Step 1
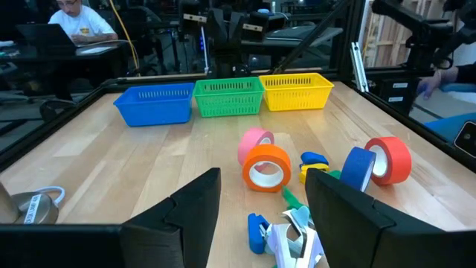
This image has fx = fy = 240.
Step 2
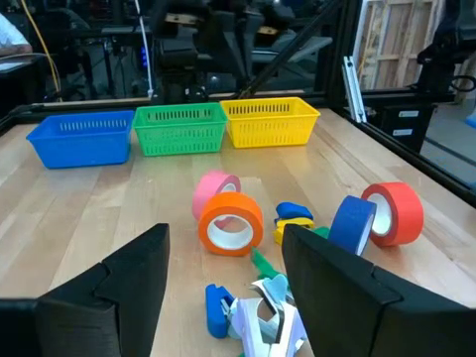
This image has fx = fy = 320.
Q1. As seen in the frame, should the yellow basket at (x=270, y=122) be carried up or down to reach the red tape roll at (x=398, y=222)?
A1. down

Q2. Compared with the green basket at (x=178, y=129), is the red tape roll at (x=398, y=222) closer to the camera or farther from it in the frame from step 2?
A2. closer

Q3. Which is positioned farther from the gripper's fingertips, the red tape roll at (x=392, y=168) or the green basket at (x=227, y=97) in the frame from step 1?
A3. the green basket

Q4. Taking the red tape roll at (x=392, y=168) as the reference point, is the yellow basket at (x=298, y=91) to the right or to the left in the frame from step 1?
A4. left

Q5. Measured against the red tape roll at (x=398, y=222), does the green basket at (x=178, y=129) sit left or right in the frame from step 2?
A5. left

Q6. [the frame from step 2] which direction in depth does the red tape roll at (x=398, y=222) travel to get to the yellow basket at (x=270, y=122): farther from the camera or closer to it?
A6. farther

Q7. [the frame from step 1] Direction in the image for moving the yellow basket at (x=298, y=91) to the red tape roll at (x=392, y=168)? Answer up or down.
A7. down

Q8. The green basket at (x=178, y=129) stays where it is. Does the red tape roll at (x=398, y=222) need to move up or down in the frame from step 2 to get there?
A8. up

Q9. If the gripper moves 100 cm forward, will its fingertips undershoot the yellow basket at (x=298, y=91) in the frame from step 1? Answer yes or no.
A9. no

